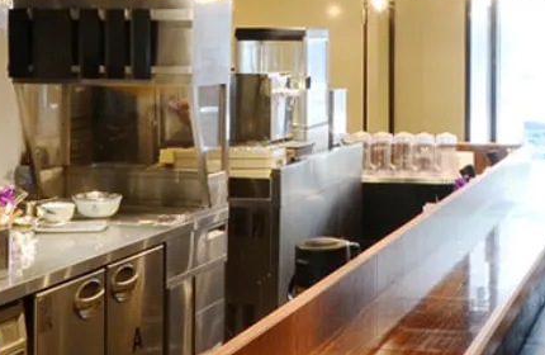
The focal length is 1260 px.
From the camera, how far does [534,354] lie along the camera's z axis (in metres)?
7.91

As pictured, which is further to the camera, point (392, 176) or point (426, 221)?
point (392, 176)

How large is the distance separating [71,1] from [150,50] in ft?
1.69

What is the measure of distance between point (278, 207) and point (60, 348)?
2796 millimetres

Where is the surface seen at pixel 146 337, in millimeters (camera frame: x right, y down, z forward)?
(-610, 777, 6160)

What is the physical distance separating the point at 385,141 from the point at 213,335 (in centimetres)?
355

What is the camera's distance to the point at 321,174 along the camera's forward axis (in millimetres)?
8705

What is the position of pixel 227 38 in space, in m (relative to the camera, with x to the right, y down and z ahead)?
(-0.26, -0.80, 7.25)

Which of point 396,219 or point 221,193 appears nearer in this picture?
point 221,193

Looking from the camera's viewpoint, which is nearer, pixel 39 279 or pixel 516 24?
pixel 39 279

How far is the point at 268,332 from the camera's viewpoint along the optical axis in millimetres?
3387

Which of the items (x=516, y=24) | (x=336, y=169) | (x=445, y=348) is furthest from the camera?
(x=516, y=24)

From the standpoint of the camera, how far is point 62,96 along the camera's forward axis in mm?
7205

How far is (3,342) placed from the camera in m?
4.79

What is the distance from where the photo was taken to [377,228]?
996 cm

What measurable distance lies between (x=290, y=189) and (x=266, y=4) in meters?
3.80

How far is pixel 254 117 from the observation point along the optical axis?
334 inches

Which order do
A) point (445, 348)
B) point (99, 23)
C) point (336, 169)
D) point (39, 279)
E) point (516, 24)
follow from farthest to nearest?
point (516, 24) > point (336, 169) > point (99, 23) > point (39, 279) > point (445, 348)

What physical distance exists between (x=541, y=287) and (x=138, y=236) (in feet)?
13.4

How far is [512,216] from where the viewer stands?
283 inches

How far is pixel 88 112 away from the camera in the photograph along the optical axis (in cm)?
737

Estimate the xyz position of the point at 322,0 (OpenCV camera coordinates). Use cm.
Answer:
(45, -159, 1133)

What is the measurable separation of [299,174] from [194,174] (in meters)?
1.31
